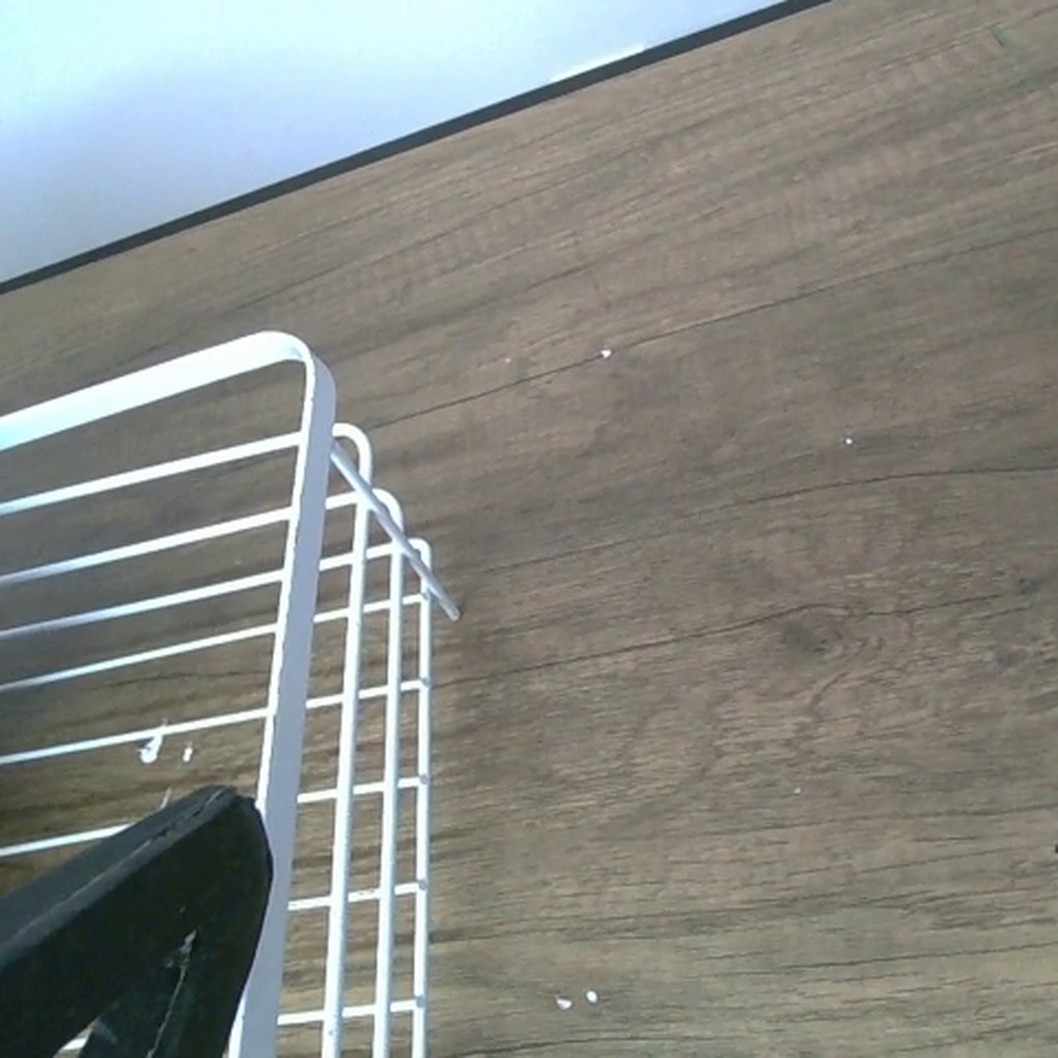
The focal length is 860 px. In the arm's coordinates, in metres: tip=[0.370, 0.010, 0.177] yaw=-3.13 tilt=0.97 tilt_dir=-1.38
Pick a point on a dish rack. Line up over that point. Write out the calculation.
Dish rack: pixel (190, 618)
Going straight down, the gripper lands at: (815, 936)
Gap right in the image ≈ -0.236 m
Gap up in the image ≈ 0.118 m
Image right, in the arm's axes = (cos(yaw), sin(yaw)) = (cos(-3.13), sin(-3.13)) = (-1.000, -0.012)
Image up, in the arm's axes = (-sin(yaw), cos(yaw)) = (0.012, -1.000)
Move = gap right × image right + gap up × image up = -0.236 × (-1.000, -0.012) + 0.118 × (0.012, -1.000) = (0.237, -0.115) m
Target = tip + move = (0.370, 0.010) + (0.237, -0.115) = (0.607, -0.105) m
Length of the move = √(0.237² + (-0.115)²) = 0.263 m
Lined up already (within 0.02 m)? 0.263 ≥ 0.02, so no
